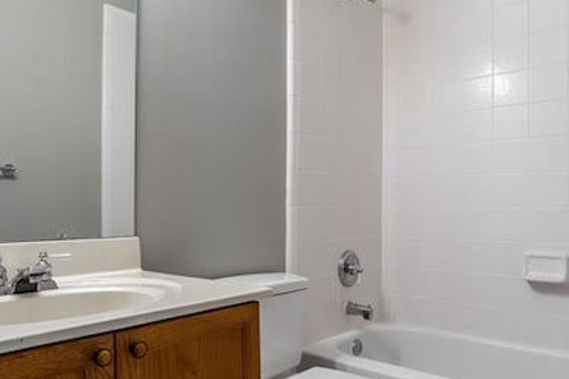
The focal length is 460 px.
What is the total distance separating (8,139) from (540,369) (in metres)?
2.10

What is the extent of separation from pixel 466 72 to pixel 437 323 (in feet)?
3.96

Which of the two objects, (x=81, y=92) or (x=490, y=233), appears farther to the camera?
(x=490, y=233)

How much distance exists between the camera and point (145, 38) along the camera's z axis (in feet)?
4.72

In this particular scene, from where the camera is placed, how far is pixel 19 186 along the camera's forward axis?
3.85 feet

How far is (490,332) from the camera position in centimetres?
207

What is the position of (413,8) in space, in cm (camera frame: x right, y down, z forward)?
(65, -91, 238)

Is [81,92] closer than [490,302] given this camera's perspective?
Yes

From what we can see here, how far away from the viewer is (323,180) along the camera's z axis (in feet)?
6.64

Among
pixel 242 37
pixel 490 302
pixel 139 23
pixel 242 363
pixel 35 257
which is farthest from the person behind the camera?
pixel 490 302

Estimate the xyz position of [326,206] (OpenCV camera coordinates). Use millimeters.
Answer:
(185, 77, 2036)

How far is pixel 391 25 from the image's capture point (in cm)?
245

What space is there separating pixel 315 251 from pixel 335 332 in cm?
39

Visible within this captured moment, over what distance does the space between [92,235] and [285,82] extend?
3.26 feet

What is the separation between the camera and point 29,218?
1.18 meters

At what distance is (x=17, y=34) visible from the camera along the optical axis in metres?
1.20

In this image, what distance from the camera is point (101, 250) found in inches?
50.7

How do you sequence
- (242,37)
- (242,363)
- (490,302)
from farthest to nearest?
(490,302) → (242,37) → (242,363)

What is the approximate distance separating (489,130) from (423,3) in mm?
732

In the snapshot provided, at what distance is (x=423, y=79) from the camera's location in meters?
2.32

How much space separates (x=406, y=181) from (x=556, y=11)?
37.6 inches

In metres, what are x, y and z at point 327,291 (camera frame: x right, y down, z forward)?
(0.19, 0.45, 2.00)

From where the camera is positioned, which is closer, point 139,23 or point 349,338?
point 139,23
